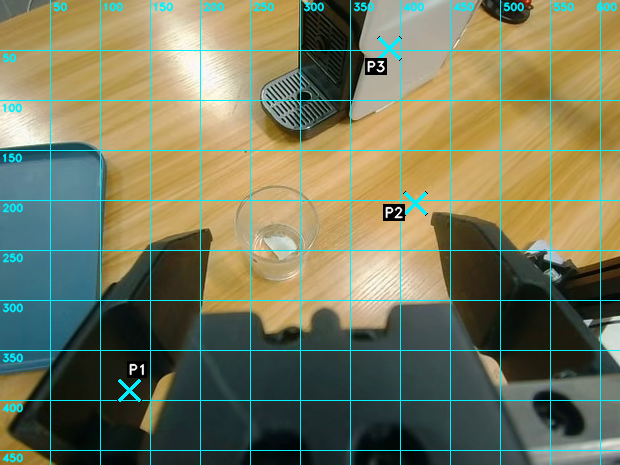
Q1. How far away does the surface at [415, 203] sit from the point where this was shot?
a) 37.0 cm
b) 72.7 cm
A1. a

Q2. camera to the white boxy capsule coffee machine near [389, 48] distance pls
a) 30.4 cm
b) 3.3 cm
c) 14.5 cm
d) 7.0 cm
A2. a

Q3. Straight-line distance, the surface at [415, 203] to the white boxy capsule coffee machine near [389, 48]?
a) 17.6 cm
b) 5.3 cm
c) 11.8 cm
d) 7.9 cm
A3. a

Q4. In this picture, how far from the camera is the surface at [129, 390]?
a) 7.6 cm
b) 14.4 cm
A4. a

